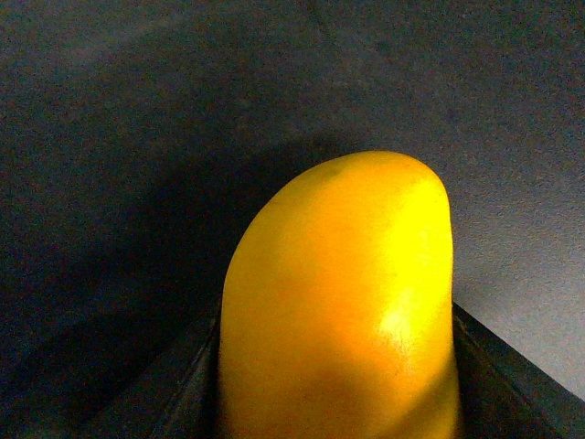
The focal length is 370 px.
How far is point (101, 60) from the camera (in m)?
0.15
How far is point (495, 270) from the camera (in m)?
0.13
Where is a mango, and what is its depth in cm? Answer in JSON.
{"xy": [338, 303], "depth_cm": 6.7}
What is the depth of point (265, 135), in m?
0.14
